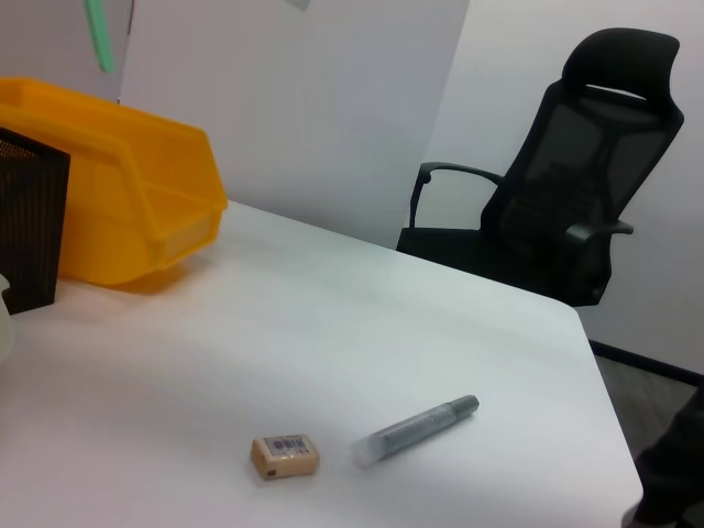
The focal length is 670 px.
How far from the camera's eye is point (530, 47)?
8.313 ft

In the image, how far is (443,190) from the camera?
2.758 metres

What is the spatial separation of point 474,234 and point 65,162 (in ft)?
6.529

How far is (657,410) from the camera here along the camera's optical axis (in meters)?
2.595

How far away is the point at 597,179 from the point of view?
2126 millimetres

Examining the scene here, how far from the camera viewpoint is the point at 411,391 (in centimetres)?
49.1

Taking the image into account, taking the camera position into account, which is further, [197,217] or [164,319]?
[197,217]

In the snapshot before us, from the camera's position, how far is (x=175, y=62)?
85.3 cm

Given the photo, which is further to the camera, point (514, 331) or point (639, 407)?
point (639, 407)

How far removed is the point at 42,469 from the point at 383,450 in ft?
0.588

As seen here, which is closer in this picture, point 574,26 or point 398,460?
point 398,460

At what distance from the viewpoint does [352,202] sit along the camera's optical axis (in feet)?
2.915

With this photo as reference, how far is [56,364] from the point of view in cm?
40.9

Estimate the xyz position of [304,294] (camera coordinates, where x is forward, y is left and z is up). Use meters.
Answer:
(0.620, 0.037, -0.025)

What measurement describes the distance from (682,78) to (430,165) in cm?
105.0

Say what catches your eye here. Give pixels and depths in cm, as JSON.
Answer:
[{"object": "trash can", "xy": [132, 209], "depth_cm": 49.0}, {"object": "pen holder", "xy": [26, 219], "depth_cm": 43.4}, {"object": "eraser", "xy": [287, 455], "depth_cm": 35.3}, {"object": "black office chair", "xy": [561, 198], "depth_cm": 218.7}]

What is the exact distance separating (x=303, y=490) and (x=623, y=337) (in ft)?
9.173

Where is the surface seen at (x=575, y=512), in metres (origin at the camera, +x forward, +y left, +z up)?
(0.401, -0.137, -0.145)
